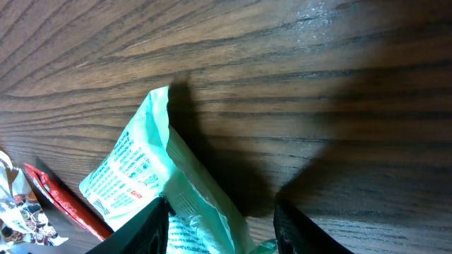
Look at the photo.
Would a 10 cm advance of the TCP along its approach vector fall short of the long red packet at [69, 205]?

no

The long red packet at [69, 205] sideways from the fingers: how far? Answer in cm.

It comes to 14.1 cm to the left.

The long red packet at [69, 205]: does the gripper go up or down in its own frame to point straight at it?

The gripper should go down.

